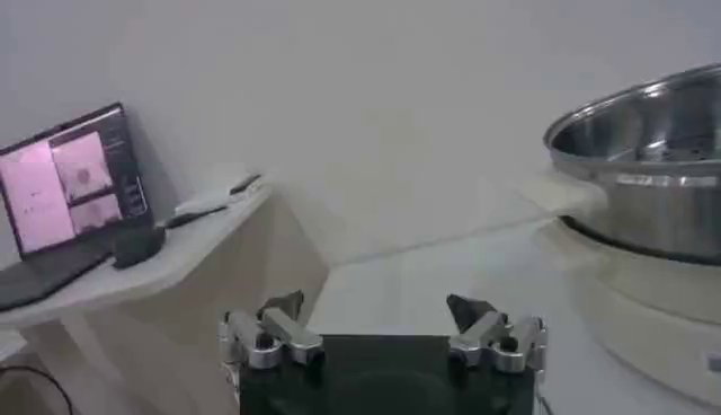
Pixel <99, 135> is at a depth of 73.7 centimeters.
The range from the camera to pixel <482, 17> is 59.1 centimeters.
As the crow flies, pixel <99, 135> to pixel <603, 217> is 85.3 centimeters.
